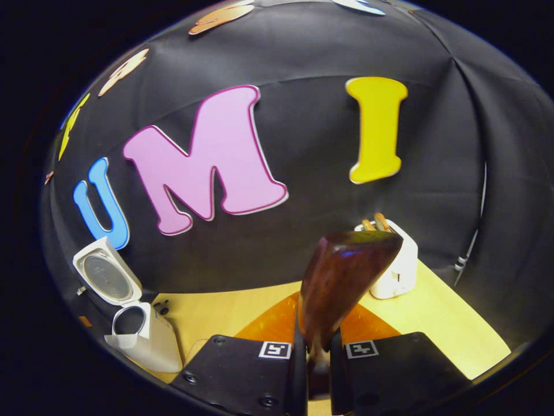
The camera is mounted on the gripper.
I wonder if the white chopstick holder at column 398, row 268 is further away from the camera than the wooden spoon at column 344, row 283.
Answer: Yes.
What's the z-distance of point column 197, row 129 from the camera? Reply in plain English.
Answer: Its depth is about 12.4 inches.
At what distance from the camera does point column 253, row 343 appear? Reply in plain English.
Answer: About 2.5 inches.
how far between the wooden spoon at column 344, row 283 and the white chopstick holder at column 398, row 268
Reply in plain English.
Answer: Approximately 15.6 inches.
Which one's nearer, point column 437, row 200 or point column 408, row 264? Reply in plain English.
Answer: Pretty sure it's point column 408, row 264.
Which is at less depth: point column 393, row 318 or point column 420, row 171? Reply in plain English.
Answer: Should be point column 393, row 318.
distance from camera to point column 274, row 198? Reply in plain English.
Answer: Roughly 16.2 inches.
